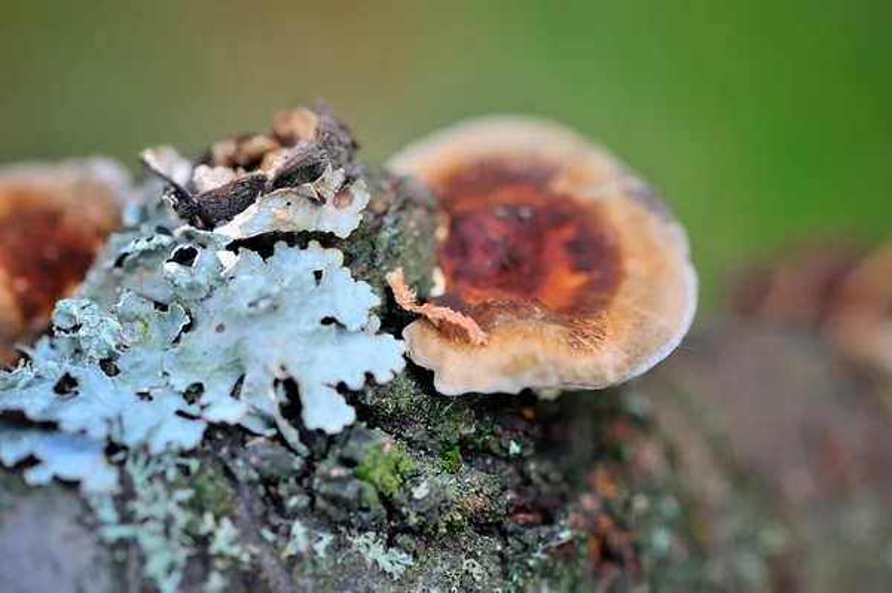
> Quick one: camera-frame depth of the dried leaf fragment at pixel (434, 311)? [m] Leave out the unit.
0.091
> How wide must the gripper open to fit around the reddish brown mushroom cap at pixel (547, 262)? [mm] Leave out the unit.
29
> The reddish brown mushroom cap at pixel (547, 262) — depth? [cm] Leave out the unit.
10.5
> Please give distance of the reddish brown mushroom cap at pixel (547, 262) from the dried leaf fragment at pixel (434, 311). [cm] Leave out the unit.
1.8
